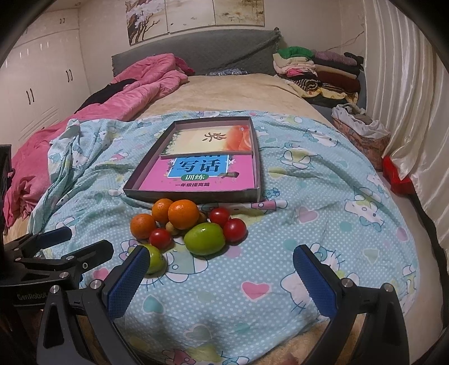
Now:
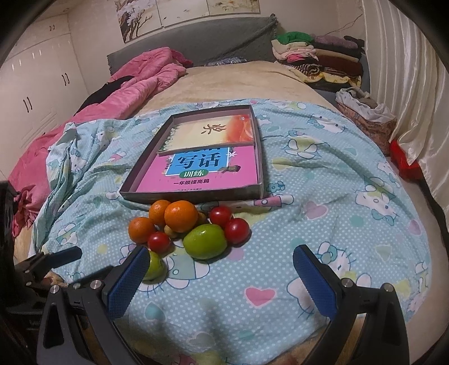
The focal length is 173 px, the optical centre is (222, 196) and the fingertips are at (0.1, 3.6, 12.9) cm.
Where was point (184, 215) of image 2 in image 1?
[187, 212]
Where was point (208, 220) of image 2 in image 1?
[207, 220]
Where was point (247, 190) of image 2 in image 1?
[245, 193]
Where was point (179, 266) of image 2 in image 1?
[179, 261]
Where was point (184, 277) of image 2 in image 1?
[183, 271]
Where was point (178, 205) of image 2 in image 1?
[181, 203]
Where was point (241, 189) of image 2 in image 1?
[240, 193]
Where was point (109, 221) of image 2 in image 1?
[111, 216]
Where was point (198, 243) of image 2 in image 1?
[199, 240]
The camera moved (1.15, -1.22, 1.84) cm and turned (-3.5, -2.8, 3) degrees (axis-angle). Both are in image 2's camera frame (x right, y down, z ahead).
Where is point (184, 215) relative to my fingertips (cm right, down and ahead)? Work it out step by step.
Match in image 1: (187, 212)
Lens distortion: small
Without the rotation = (187, 212) rotated by (3.5, 2.8, -3) degrees = (196, 203)
Disparity in x = 196 − 184 = 12 px
Pixels from centre = 196 − 222 = -26 px
Depth = (focal length × move right − pixels from centre × move ahead) ÷ disparity = (173 × 1.15 − (-26) × 1.84) ÷ 12 = (198.95 − (-47.84)) ÷ 12 = 246.79 ÷ 12 = 20.6 cm
Right of the camera ≈ -4.7 cm
Down from the camera ≈ 2.2 cm
Offset = (right, down, depth) − fingertips = (-4.7, 2.2, 20.6) − (0.1, 3.6, 12.9) = (-4.8, -1.4, 7.7) cm
Between the fingers? no
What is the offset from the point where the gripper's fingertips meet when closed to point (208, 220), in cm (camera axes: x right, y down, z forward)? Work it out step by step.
Match in image 1: (207, 220)
Lens distortion: small
Without the rotation = (207, 220) rotated by (3.5, 2.8, -3) degrees = (217, 210)
Disparity in y = 210 − 220 = -10 px
Pixels from centre = 210 − 196 = 14 px
Depth = (focal length × move down − pixels from centre × move ahead) ÷ disparity = (173 × (-1.22) − 14 × 1.84) ÷ (-10) = (-211.06 − 25.76) ÷ (-10) = -236.82 ÷ (-10) = 23.7 cm
Right of the camera = (x − centre x) × depth ÷ focal length = (208 − 222) × 23.7 ÷ 173 = -1.9 cm
Down from the camera = (y − centre y) × depth ÷ focal length = (220 − 196) × 23.7 ÷ 173 = 3.3 cm
Offset = (right, down, depth) − fingertips = (-1.9, 3.3, 23.7) − (0.1, 3.6, 12.9) = (-2.0, -0.3, 10.8) cm
Between the fingers? no
